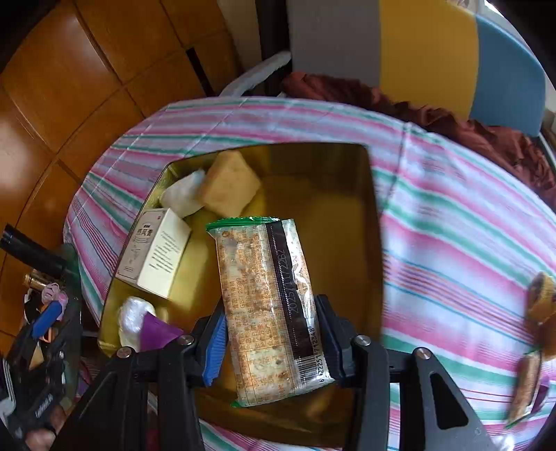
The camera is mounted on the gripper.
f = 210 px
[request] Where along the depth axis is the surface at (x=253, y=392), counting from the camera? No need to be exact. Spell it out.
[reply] eighty millimetres
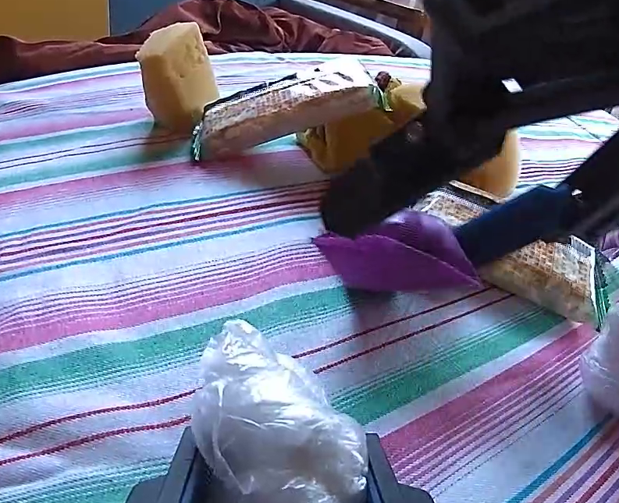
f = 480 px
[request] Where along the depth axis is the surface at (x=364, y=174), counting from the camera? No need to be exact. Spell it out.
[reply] one hundred twenty-nine millimetres
